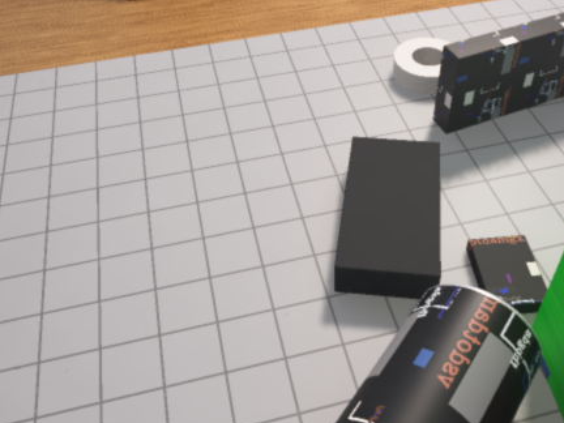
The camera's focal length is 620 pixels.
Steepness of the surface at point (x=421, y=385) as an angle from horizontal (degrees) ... 9
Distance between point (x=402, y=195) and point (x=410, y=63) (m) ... 0.180
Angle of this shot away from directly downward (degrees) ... 43
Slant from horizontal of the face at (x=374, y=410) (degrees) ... 31
